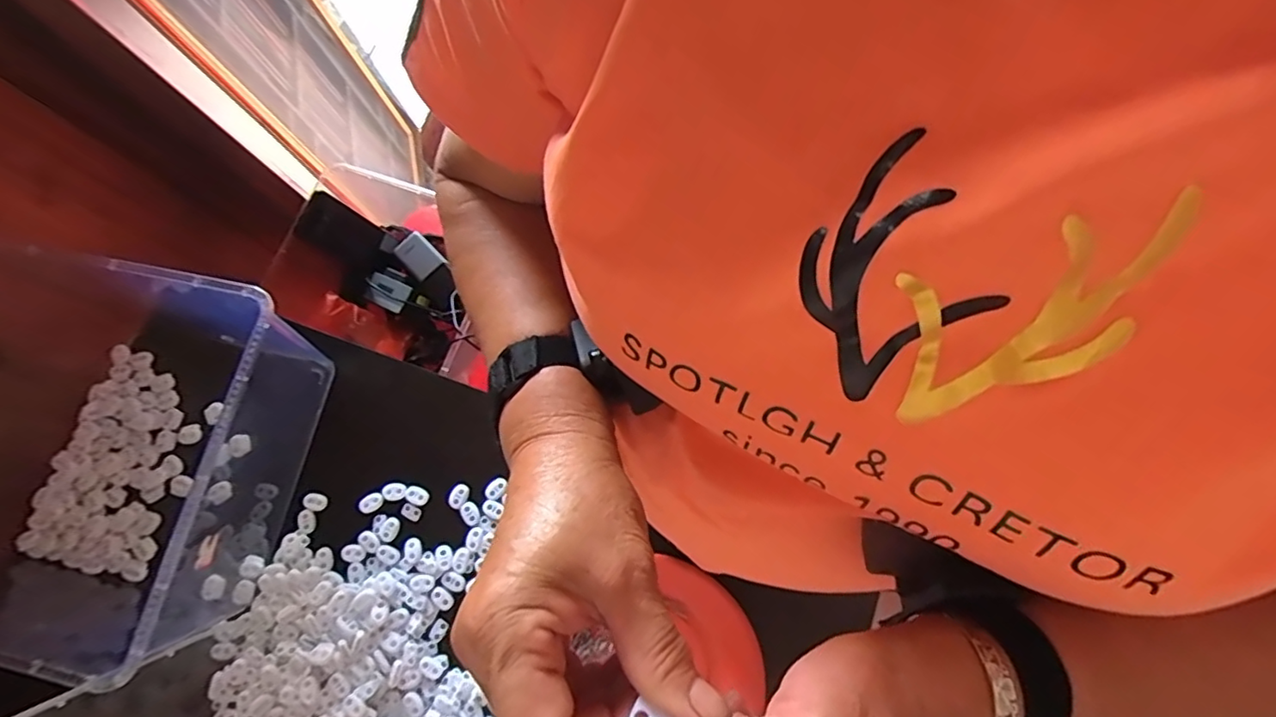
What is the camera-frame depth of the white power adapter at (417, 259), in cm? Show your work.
Opposite edges: (404, 238), (433, 272)
Physical span across the view ≈ 7.0 cm
Apparent span = √((433 - 404)² + (272 - 238)²) = 45 px
Focal length ≈ 590 px
Depth = focal length · physical span / apparent span = 590 · 7.0 / 45 = 91.8 cm
